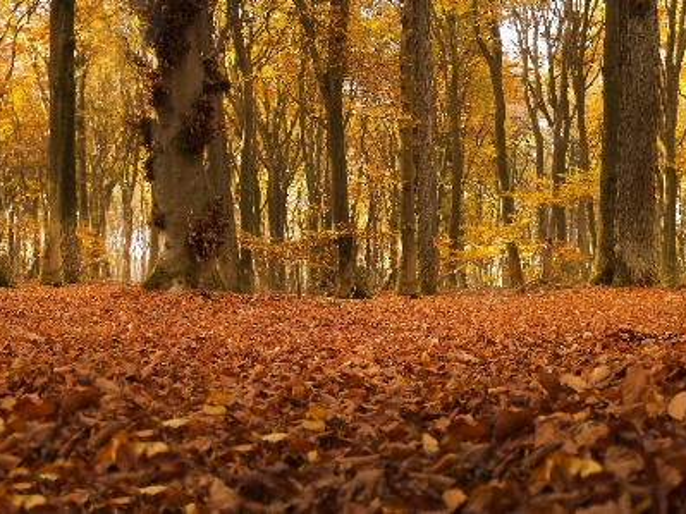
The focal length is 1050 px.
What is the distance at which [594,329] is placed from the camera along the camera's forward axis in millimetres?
7808

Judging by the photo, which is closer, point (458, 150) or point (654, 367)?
point (654, 367)

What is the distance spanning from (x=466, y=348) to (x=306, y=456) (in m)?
3.47

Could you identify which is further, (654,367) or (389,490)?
(654,367)

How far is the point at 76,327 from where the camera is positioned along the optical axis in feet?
25.7

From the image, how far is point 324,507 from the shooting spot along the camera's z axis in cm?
289

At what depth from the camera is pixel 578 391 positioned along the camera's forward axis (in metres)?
4.23

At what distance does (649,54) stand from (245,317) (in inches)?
272

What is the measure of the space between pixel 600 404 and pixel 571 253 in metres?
18.3

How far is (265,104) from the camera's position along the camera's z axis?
26.2 meters

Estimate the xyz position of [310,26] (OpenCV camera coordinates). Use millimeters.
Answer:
(-555, -3785, 17571)

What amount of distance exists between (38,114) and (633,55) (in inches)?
781

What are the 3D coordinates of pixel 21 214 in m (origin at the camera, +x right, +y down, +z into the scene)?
(-11.17, -1.52, 35.68)

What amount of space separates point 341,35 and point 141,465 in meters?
13.8

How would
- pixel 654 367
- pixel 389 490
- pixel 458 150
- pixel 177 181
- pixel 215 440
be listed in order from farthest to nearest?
pixel 458 150, pixel 177 181, pixel 654 367, pixel 215 440, pixel 389 490

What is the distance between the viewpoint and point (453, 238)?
21195 millimetres

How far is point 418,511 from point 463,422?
972 mm

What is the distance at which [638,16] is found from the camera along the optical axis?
13.8m

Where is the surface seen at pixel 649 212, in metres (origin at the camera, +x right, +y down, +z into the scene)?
(3.64, -0.55, 13.90)

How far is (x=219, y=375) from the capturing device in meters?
5.33

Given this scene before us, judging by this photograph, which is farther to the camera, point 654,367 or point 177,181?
point 177,181

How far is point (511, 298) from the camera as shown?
44.2 feet

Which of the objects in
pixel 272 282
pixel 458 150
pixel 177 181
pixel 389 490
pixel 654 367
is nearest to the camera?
pixel 389 490
